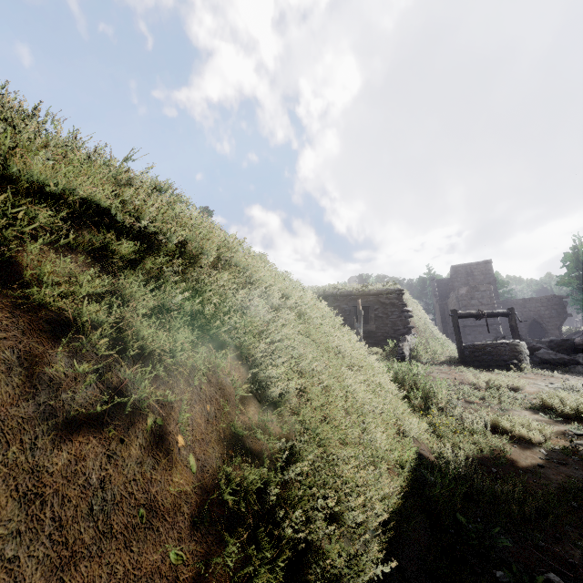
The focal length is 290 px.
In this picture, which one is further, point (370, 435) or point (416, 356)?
point (416, 356)

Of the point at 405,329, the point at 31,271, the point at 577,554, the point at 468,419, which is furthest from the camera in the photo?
the point at 405,329

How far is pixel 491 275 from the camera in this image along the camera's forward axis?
32.2 m

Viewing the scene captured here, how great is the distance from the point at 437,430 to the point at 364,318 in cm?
1186

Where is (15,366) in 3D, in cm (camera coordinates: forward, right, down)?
(117, -110, 30)

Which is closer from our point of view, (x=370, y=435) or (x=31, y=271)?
(x=31, y=271)

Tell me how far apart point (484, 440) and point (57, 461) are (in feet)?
16.4

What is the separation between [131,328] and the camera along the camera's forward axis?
152 centimetres

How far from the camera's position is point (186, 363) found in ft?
5.71

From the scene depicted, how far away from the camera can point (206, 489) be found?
1.47 meters

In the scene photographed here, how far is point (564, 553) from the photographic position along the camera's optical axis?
239cm

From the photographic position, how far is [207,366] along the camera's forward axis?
185 cm

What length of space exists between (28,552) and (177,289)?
1344mm

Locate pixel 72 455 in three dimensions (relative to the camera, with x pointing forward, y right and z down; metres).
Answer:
(1.16, -0.87, 0.66)

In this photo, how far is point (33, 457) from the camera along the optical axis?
1.08 meters

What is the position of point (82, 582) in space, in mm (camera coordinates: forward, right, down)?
(1021, -732, 1019)

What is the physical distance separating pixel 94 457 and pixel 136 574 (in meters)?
0.47

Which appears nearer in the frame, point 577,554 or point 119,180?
point 119,180

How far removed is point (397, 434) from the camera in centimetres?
367

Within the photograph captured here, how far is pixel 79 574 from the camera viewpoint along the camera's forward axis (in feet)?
3.36

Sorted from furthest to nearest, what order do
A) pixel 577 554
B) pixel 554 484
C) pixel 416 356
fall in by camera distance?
1. pixel 416 356
2. pixel 554 484
3. pixel 577 554

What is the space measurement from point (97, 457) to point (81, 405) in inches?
9.0

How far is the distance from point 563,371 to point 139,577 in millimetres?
12698
